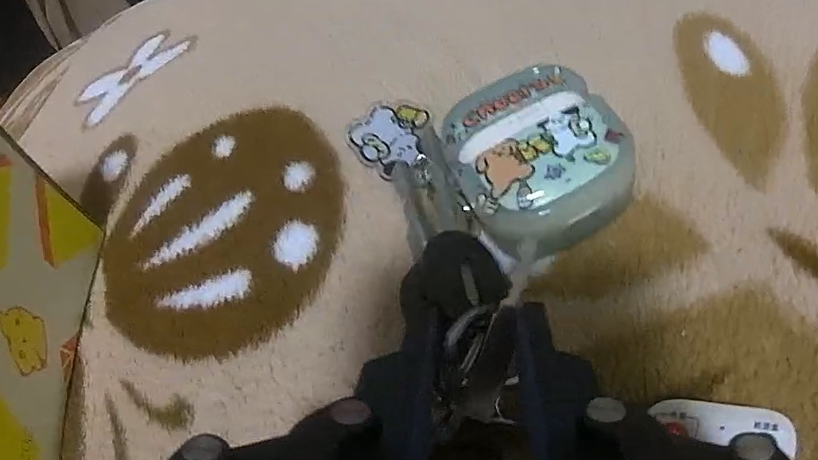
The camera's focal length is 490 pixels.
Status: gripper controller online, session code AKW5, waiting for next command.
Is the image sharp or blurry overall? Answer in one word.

Blurry

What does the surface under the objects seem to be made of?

It seems to be made of soft, fuzzy fabric.

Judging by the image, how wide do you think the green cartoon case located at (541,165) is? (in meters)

~0.054m

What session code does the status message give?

AKW5

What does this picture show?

A robot gripper is reaching toward a pale green case with cartoon characters and a matching charm, on a beige and brown patterned fuzzy blanket.

